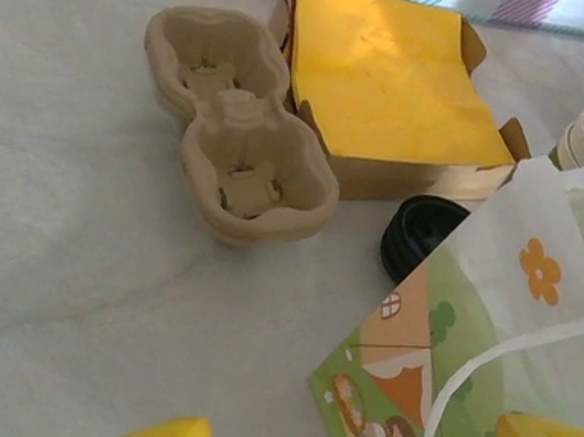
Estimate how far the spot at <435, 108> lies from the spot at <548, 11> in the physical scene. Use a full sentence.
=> A string stretched from the spot at <548, 11> to the spot at <435, 108> would measure 35.8 centimetres.
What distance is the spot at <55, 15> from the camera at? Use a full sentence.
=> The distance between the camera and the spot at <55, 15> comes out to 53.2 centimetres.
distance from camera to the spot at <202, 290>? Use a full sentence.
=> Seen from the camera, the spot at <202, 290> lies at a depth of 43.3 centimetres.
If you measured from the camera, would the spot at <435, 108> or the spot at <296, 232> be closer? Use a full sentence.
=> Comparing the spot at <435, 108> and the spot at <296, 232>, the smaller distance from the camera belongs to the spot at <296, 232>.
